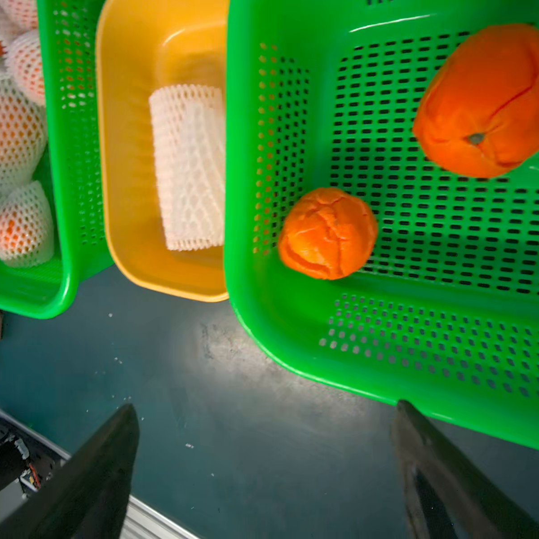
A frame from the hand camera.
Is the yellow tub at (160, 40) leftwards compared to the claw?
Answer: Yes.
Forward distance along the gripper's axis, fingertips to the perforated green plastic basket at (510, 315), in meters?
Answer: 0.116 m.
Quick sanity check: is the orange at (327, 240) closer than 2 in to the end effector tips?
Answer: No.
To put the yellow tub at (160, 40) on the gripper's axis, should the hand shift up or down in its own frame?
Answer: Up.
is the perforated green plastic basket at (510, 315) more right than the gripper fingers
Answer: Yes.
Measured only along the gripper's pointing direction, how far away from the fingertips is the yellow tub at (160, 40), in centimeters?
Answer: 29.0 cm.
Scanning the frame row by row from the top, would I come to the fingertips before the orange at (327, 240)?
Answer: No.
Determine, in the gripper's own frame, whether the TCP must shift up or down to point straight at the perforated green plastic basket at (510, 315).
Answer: Down.
